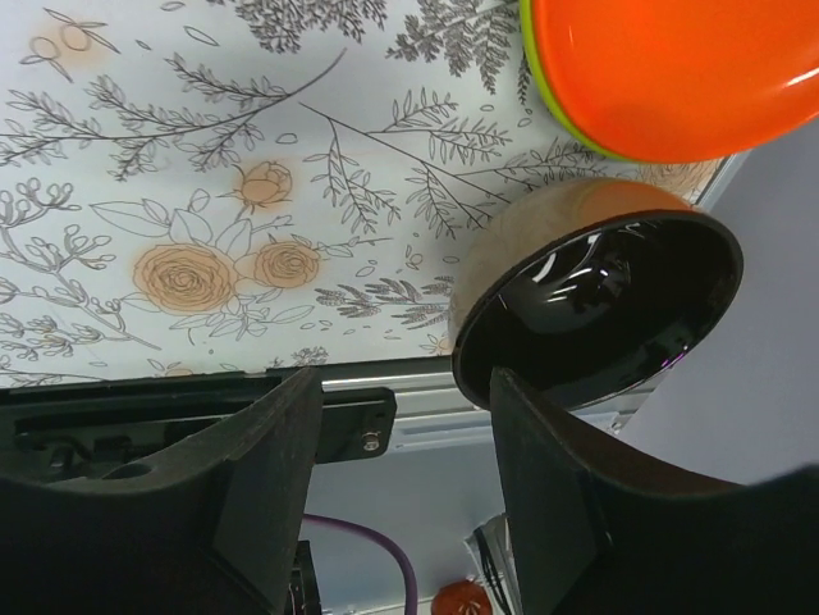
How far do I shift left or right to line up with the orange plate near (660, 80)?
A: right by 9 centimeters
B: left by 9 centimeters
A
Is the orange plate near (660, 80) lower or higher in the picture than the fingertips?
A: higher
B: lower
A
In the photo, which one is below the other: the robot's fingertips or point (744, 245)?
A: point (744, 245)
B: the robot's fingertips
B
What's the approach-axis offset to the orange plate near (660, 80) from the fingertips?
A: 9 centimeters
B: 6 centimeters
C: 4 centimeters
A
